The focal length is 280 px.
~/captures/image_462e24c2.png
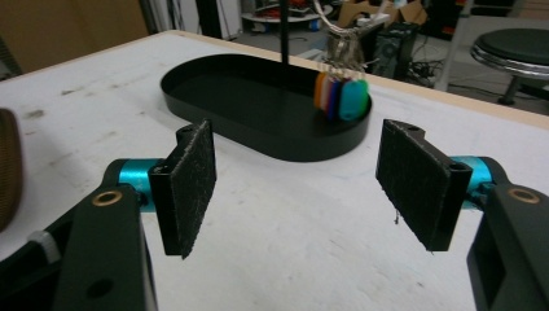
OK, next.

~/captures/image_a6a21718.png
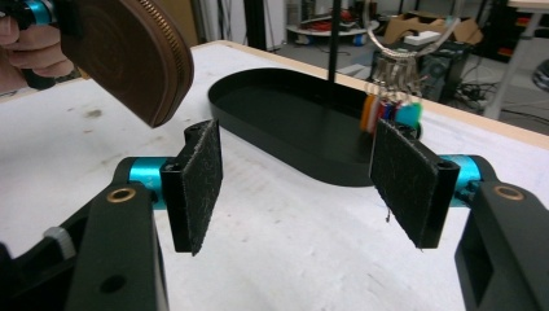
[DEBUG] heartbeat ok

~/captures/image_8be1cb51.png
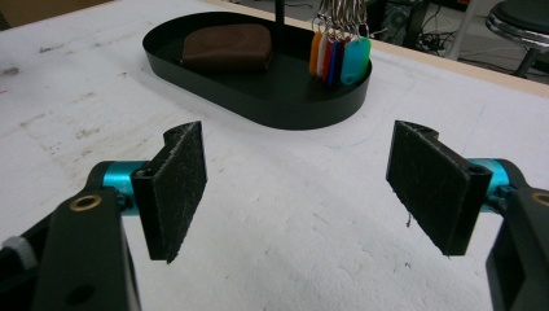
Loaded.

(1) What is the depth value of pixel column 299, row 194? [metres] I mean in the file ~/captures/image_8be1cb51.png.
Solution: around 0.210 m
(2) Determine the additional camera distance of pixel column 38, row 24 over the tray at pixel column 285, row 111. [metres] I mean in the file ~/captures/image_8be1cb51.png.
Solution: around 0.244 m
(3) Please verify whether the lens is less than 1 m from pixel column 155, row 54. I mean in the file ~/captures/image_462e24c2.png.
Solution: yes
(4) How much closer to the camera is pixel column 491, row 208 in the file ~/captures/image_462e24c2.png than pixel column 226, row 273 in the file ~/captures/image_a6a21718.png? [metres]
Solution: 0.139 m
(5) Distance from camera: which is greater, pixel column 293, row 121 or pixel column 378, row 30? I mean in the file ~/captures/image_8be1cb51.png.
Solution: pixel column 378, row 30
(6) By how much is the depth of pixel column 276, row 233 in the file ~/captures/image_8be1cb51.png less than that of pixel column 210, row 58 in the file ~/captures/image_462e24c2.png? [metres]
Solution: 0.264 m
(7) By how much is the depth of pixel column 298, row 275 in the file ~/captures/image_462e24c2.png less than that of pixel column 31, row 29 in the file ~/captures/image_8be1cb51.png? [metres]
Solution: 0.282 m
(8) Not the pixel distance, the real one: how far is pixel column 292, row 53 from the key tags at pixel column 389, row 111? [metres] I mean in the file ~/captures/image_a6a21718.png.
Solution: around 2.465 m
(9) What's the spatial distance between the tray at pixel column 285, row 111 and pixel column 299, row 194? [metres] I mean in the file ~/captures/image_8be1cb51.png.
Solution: around 0.078 m
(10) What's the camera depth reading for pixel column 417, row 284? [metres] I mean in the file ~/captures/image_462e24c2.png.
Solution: around 0.185 m
